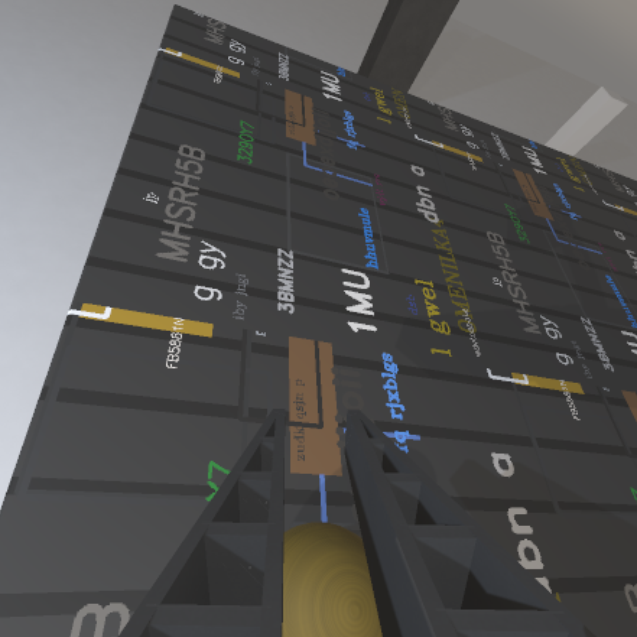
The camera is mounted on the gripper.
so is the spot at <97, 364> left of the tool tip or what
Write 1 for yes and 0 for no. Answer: 1
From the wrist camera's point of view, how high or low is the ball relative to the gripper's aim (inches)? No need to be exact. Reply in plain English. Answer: That's 3 inches down, gripper frame.
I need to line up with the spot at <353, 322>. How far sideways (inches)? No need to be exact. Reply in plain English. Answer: Maybe 2 inches to the right.
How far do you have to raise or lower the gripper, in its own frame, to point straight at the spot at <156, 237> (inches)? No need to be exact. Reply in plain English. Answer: Approximately 2 inches up.
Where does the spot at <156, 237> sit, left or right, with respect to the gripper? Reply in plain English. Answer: I'd say left.
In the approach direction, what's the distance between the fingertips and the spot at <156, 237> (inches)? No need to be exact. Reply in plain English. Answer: 7 inches more.
